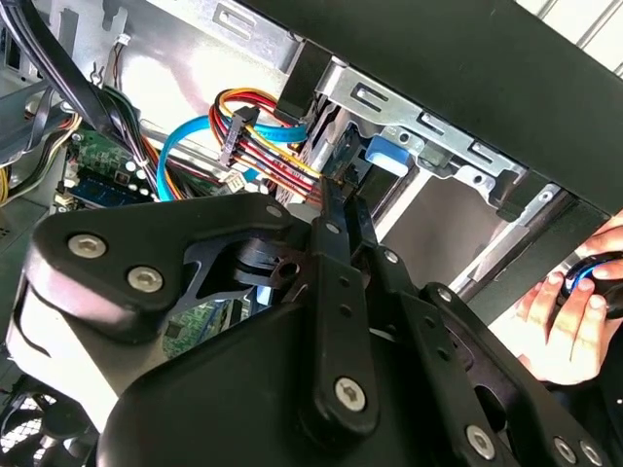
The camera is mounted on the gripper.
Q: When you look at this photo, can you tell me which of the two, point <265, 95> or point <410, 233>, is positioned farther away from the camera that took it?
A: point <410, 233>
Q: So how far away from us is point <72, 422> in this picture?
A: 33.2 cm
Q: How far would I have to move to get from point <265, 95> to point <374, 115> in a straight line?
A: 7.5 cm
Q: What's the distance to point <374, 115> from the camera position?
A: 12.8 cm
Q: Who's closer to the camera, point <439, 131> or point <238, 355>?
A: point <238, 355>
